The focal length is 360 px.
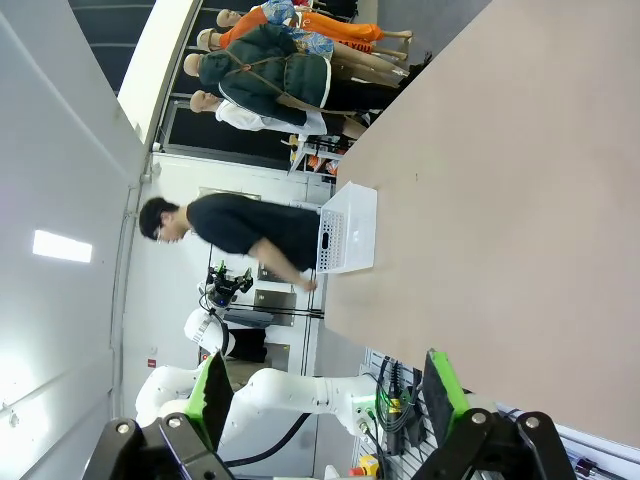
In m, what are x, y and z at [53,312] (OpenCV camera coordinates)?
(-1.972, 0.437, 2.150)

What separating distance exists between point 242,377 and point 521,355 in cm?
388.0

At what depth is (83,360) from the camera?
269.7 cm

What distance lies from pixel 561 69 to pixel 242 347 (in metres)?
4.008

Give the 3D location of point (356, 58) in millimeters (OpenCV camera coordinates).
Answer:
(240, -1317, 2216)

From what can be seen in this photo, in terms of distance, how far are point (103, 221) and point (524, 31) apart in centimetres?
348.7

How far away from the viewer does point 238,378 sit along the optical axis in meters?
3.836

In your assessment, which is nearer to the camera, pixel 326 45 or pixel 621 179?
pixel 621 179

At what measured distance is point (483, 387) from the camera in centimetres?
42.0

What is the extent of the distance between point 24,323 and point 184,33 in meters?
4.108

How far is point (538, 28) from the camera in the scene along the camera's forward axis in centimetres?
35.1

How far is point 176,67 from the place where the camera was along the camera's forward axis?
4.077 m

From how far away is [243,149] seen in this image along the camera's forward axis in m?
4.242

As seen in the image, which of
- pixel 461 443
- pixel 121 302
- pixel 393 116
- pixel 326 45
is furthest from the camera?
pixel 121 302

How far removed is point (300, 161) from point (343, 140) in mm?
550

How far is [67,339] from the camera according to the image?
7.842 ft

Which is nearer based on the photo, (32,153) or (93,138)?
(32,153)

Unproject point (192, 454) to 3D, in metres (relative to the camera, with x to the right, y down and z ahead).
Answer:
(-0.032, 0.050, 0.078)

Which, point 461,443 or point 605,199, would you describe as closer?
point 461,443

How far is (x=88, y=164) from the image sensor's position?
246.6 cm

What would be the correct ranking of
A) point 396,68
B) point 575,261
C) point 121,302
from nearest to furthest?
point 575,261, point 396,68, point 121,302

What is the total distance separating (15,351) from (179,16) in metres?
4.415

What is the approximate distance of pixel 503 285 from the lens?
0.418 m
